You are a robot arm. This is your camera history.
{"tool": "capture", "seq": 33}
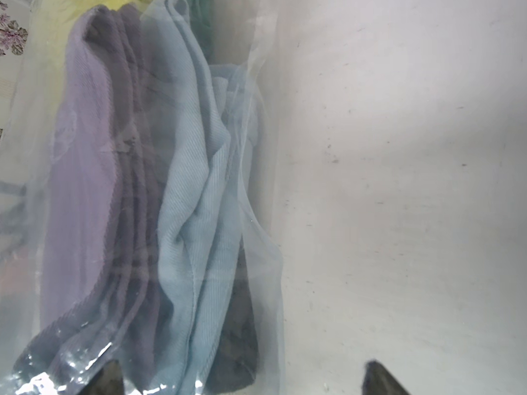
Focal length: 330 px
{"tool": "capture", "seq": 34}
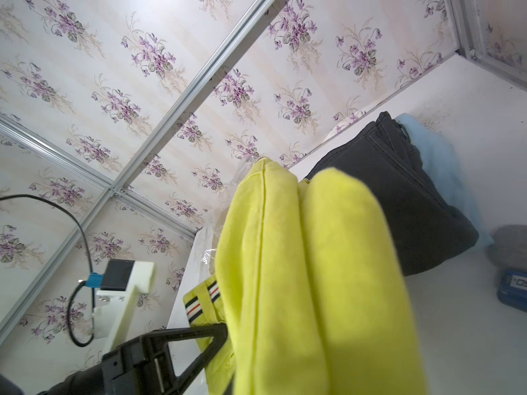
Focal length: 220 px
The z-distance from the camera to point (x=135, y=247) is 95 cm.
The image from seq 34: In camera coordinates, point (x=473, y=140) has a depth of 38 cm.
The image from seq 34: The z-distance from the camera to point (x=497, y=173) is 33 cm.
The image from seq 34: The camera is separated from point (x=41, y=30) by 64 cm.
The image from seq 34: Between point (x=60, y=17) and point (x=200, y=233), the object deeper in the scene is point (x=200, y=233).
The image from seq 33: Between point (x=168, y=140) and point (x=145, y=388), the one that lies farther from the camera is point (x=168, y=140).
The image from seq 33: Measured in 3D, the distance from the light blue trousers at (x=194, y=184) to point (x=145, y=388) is 10 cm.
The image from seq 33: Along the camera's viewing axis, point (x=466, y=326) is 14 cm out.
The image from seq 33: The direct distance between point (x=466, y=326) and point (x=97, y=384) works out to 14 cm.
